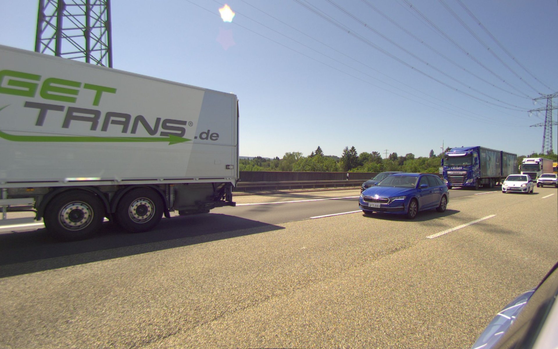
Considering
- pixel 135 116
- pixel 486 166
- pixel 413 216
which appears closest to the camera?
pixel 135 116

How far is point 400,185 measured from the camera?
987 centimetres

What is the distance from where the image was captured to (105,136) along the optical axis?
6354mm

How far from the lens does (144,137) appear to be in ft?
22.4

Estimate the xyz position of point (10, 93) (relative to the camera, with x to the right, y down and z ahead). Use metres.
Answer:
(-4.88, -1.38, 5.31)

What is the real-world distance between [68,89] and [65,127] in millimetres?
767

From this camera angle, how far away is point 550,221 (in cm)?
893

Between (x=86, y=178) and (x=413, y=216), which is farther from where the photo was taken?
(x=413, y=216)

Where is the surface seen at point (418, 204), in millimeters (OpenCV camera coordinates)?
(4729, 1056, 9499)

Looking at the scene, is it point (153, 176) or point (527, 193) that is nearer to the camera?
point (153, 176)

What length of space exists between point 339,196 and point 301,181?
4408 millimetres

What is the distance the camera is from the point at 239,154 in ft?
28.5

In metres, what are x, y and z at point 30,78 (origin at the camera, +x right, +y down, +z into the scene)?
(-4.66, -1.69, 5.49)

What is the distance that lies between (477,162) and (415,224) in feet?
72.9

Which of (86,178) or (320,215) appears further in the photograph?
(320,215)

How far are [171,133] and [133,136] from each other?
35.6 inches

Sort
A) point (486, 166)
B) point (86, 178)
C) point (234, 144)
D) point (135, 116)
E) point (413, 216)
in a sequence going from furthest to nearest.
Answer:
1. point (486, 166)
2. point (413, 216)
3. point (234, 144)
4. point (135, 116)
5. point (86, 178)

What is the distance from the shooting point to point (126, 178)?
6580 mm

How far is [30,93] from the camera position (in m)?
5.49

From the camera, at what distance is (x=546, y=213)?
35.1ft

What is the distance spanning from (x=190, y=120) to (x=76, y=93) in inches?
98.7

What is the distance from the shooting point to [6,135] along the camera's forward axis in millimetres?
5273

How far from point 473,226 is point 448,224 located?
1.99 ft
